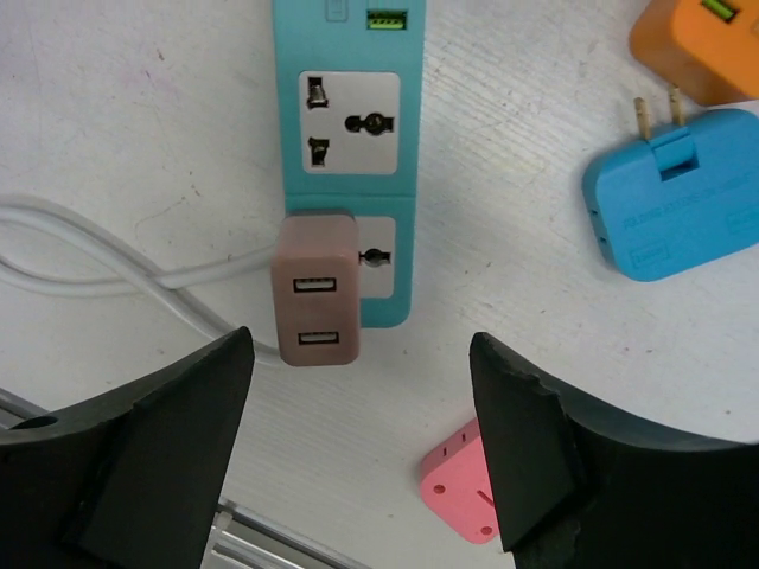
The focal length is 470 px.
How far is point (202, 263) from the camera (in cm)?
22.3
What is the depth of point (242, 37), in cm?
19.0
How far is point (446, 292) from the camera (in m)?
0.218
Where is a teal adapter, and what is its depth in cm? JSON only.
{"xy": [349, 53], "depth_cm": 15.0}
